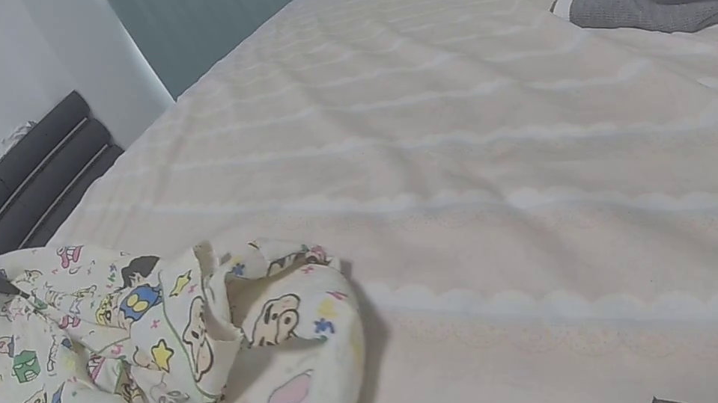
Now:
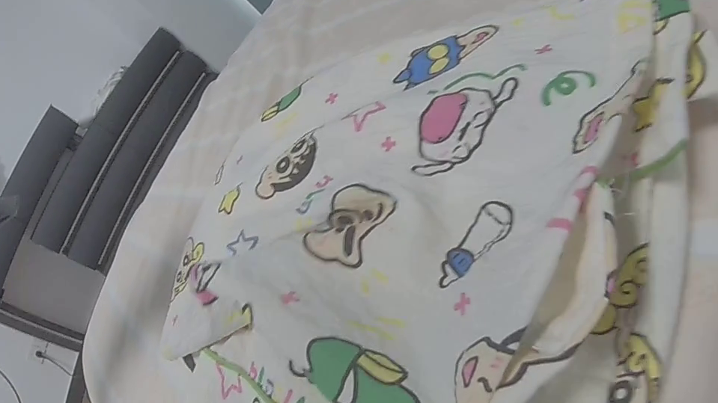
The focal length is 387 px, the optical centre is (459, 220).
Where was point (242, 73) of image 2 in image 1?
[118, 185]
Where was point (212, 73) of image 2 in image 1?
[114, 146]
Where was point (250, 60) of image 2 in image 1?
[128, 173]
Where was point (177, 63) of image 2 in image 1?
[82, 130]
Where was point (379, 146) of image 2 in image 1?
[150, 319]
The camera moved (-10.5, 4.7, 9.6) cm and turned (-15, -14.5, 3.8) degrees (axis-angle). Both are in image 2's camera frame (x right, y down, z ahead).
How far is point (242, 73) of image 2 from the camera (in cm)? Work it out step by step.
Match in image 1: (118, 185)
Lens distortion: too large to triangulate
Estimated depth ~ 51.5 cm
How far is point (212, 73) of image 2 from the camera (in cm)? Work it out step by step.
Match in image 1: (114, 146)
Lens distortion: too large to triangulate
Estimated depth ~ 178.3 cm
